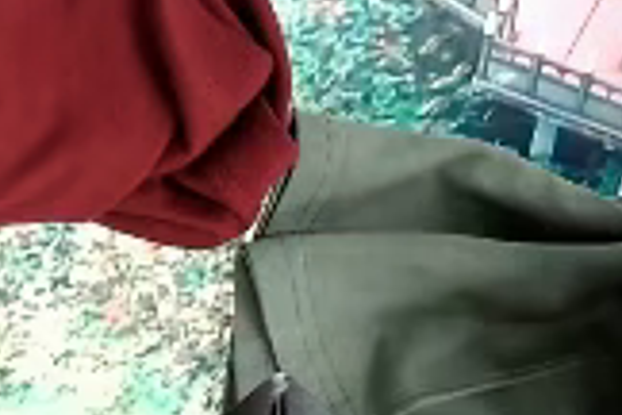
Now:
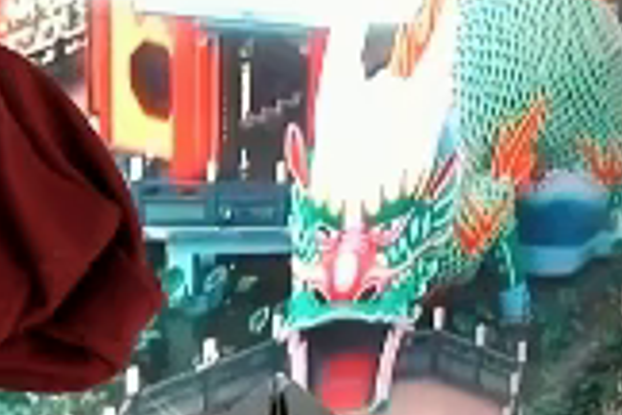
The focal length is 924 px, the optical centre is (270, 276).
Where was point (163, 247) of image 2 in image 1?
moved
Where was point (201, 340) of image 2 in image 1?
moved
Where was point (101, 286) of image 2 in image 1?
[243, 138]
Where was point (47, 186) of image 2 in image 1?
[201, 25]
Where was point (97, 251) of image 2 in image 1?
[245, 100]
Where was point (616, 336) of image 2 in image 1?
out of view
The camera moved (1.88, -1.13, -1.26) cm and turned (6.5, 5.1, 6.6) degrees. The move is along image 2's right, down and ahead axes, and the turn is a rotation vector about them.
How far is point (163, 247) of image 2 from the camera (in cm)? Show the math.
In image 1: it moved, so can't triangulate
Depth by eye ≈ 34.0 cm
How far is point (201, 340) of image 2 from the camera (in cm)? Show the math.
In image 1: it moved, so can't triangulate
Depth by eye ≈ 35.4 cm
